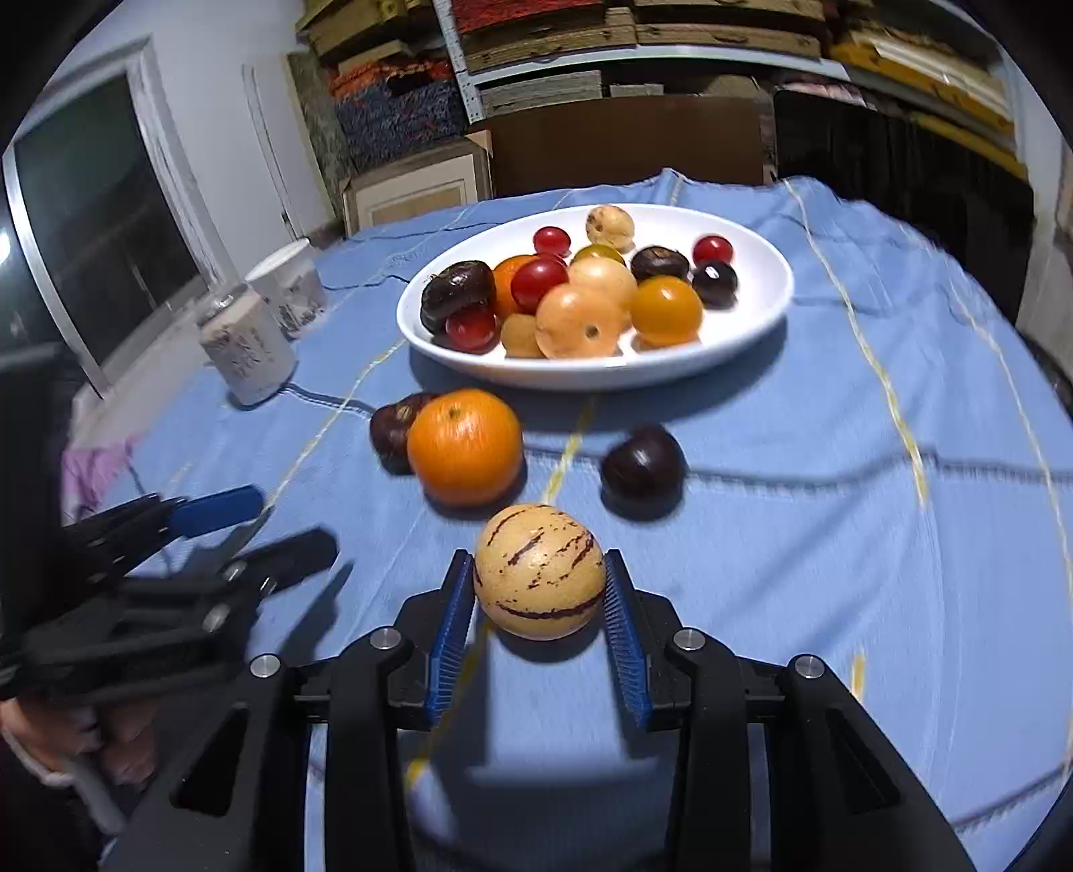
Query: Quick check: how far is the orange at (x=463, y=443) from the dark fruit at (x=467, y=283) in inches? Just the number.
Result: 4
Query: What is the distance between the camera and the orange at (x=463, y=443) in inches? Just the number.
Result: 6
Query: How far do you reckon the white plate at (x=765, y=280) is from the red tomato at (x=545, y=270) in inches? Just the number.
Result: 6
